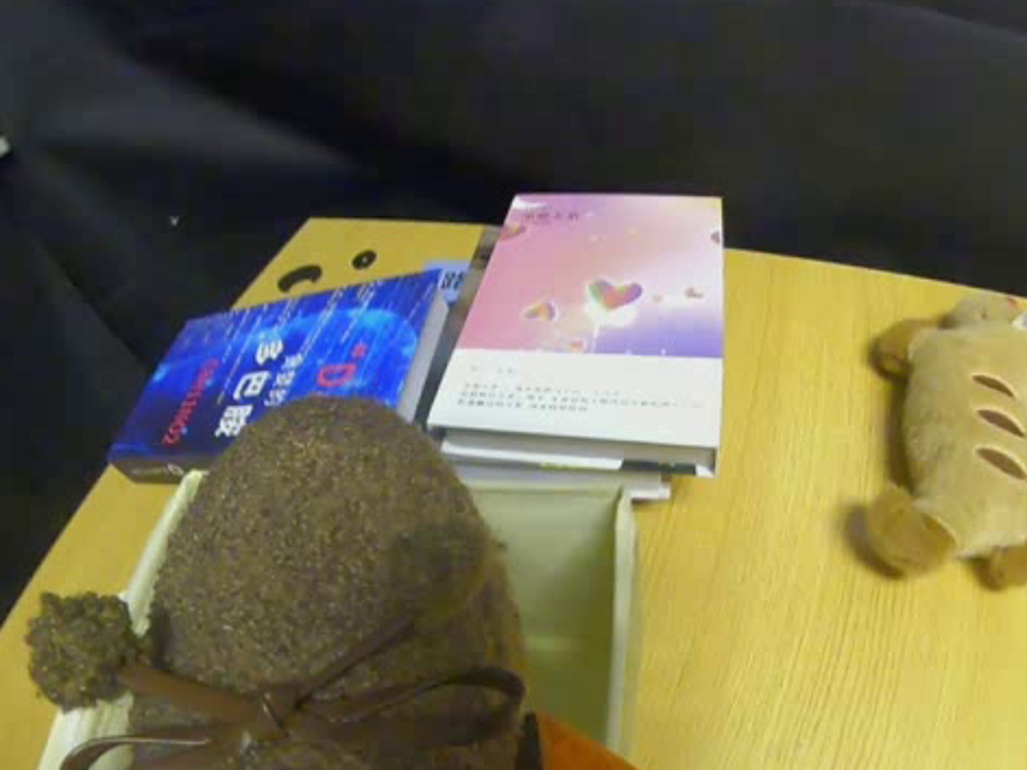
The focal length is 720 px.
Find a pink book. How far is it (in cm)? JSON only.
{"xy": [585, 367], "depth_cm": 39.5}
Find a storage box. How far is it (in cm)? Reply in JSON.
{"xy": [565, 531], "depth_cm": 28.1}
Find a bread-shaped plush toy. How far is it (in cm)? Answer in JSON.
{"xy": [973, 361], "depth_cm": 37.9}
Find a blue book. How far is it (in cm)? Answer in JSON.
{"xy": [334, 339], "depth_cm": 50.7}
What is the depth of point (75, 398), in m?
0.88
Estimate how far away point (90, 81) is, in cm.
68.8
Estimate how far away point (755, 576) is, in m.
0.39
